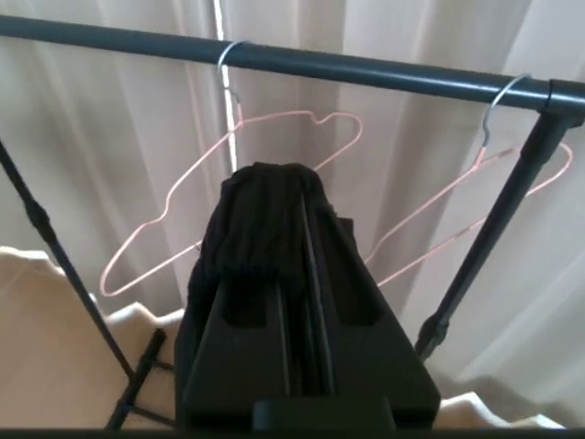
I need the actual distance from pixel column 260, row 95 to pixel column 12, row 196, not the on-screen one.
103.1 cm
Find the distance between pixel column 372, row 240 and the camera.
89.7 cm
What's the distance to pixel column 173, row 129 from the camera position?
76.9 cm
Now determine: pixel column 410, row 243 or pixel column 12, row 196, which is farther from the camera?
Pixel column 12, row 196
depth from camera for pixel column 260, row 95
65.9 cm
